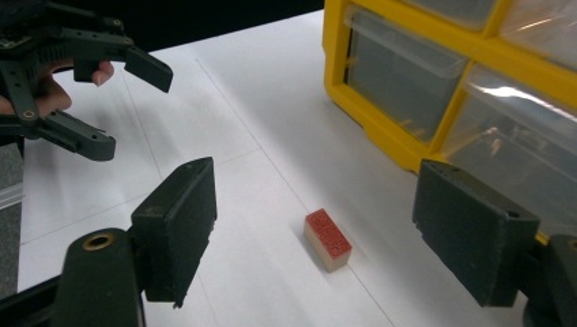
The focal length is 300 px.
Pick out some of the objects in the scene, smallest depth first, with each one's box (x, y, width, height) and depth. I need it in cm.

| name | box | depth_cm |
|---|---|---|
| yellow drawer organizer | [323, 0, 254, 234] | 17.2 |
| red wooden block | [305, 208, 47, 64] | 19.6 |

